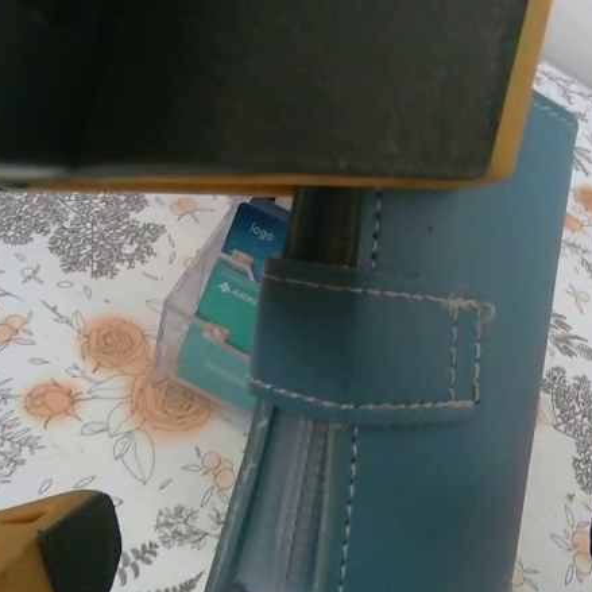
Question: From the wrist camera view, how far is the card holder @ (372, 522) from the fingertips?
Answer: The card holder @ (372, 522) is 1.1 cm away.

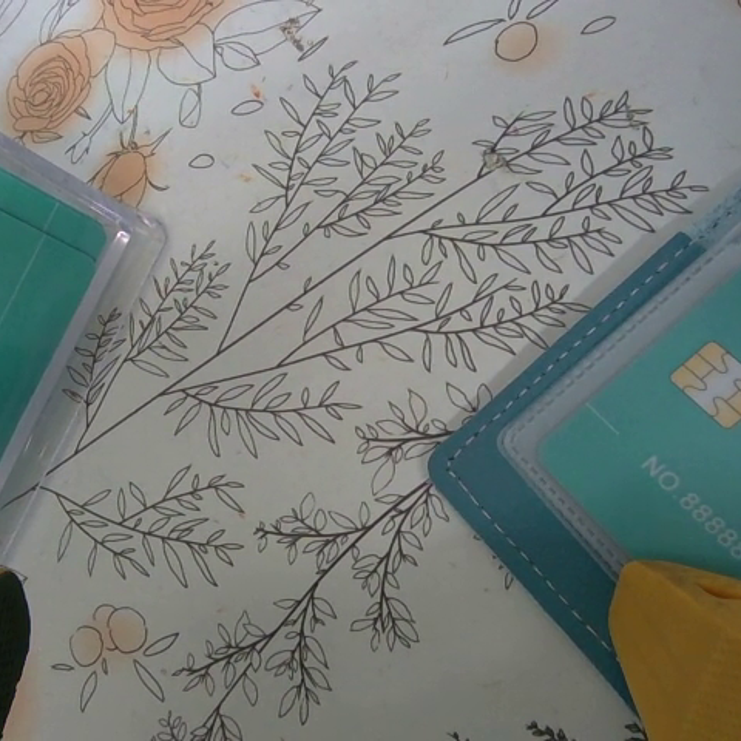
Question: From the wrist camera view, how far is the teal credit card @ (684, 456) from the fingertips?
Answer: The teal credit card @ (684, 456) is 6.0 cm away.

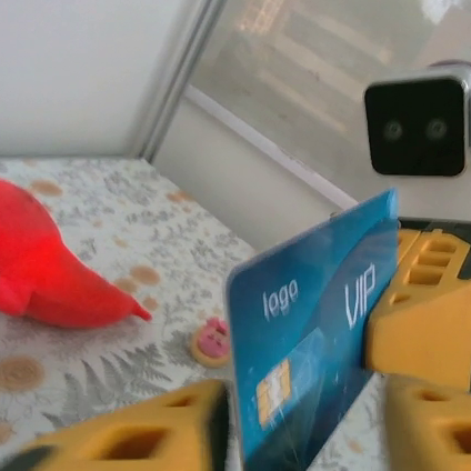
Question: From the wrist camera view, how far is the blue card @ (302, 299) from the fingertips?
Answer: The blue card @ (302, 299) is 2.4 cm away.

